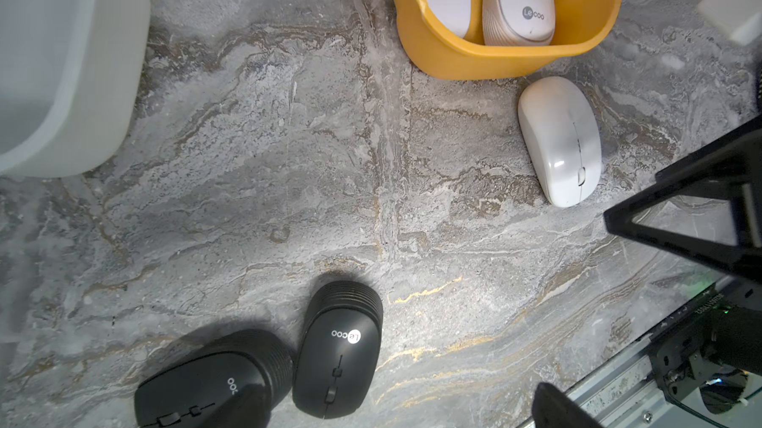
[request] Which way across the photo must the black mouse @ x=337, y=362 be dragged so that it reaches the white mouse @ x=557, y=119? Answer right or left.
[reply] right
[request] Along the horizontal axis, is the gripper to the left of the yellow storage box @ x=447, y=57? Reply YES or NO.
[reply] YES
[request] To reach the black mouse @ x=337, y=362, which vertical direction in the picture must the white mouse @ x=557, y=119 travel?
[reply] down
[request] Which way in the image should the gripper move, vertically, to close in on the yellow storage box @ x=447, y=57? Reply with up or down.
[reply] up
